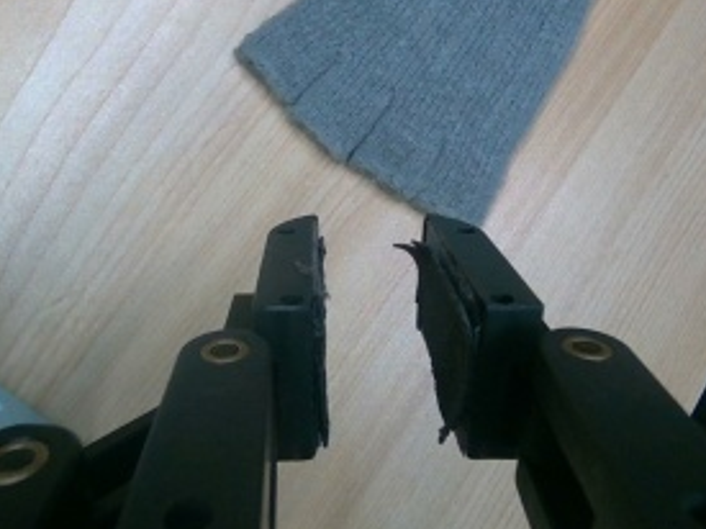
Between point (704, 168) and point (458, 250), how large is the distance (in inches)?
6.20

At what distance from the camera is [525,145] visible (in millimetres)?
192

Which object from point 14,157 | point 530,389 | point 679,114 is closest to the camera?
point 530,389

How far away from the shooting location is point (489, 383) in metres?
0.083

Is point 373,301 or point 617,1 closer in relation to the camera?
point 373,301

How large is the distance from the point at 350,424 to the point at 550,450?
0.321 ft

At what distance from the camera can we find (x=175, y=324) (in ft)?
0.528

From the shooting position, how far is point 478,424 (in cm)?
8.5

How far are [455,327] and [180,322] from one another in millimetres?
99

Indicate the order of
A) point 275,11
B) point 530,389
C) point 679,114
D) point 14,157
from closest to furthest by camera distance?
point 530,389, point 14,157, point 275,11, point 679,114

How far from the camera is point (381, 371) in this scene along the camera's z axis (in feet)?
0.562

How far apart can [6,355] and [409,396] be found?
4.62 inches

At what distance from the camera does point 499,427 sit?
3.35 inches

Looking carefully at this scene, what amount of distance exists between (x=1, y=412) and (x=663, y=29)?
24.8 cm

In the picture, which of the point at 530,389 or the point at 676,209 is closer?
the point at 530,389

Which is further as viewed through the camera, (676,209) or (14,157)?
(676,209)

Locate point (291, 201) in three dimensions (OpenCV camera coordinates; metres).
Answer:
(-0.019, -0.020, 0.173)

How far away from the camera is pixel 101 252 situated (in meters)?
0.160

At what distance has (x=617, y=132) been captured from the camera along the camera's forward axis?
0.657 ft

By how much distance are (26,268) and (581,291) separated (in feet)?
0.569

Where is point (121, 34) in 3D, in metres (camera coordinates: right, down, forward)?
(-0.072, -0.071, 0.170)

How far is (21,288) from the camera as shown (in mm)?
154

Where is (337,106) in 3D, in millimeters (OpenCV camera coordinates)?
(-5, -50, 177)
